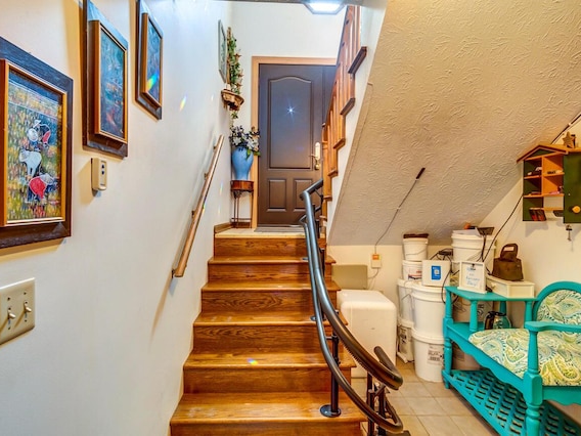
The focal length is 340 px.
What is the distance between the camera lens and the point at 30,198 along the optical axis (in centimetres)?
69

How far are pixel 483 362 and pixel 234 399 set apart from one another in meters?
1.53

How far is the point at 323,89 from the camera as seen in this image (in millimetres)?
4369

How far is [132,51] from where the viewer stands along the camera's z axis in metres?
1.24

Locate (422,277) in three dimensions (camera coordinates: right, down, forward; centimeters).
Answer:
(108, 49, 276)

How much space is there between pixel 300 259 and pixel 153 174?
5.19 feet

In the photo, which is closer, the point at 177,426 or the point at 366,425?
the point at 177,426

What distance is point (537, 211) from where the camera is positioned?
234 centimetres

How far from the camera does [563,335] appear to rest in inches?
80.2

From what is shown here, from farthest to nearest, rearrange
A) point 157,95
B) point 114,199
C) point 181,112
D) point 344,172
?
point 344,172 → point 181,112 → point 157,95 → point 114,199

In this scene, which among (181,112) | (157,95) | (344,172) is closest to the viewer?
(157,95)

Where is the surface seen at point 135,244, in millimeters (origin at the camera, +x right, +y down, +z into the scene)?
(-599, 101, 1292)

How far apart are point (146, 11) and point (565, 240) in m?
2.66

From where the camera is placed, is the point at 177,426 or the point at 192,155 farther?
the point at 192,155

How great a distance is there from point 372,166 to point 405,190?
42cm

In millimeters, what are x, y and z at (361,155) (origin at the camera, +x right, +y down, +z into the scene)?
(466, -414, 2219)

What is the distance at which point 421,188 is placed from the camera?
254cm

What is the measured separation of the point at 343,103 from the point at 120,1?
62.1 inches

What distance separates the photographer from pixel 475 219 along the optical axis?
2.90 m

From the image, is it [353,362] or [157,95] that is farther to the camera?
[353,362]

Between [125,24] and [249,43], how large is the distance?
3454 mm

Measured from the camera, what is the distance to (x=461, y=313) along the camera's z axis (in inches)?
107

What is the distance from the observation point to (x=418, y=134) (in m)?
2.10
